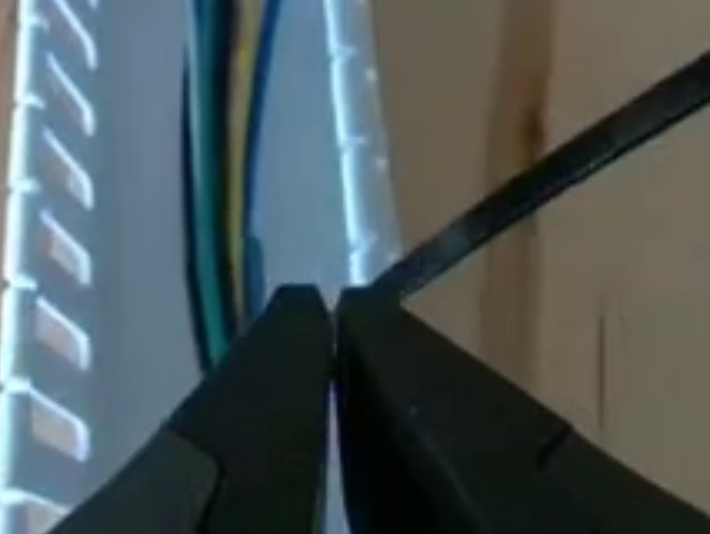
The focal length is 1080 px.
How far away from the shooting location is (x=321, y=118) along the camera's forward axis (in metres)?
0.190

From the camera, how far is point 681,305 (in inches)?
6.99

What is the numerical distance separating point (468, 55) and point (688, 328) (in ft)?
0.200

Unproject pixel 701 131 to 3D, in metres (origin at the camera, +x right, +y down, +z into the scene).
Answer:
(0.057, -0.023, 0.188)

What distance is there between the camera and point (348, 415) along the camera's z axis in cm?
9.3

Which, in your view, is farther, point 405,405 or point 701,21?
point 701,21

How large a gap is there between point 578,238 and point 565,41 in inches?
1.51

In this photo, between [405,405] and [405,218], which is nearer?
[405,405]

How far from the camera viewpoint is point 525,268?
0.599 feet

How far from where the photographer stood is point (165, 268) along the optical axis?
184 mm

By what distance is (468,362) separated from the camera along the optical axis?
89mm

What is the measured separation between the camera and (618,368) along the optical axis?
0.575ft

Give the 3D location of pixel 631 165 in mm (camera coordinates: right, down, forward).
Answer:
(46, -17, 187)

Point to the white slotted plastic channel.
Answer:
(55, 115)

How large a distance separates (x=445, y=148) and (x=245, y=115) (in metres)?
0.036

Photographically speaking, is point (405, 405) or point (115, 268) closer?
point (405, 405)

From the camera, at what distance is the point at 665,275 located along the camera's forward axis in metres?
0.180

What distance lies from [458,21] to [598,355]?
6.7 centimetres
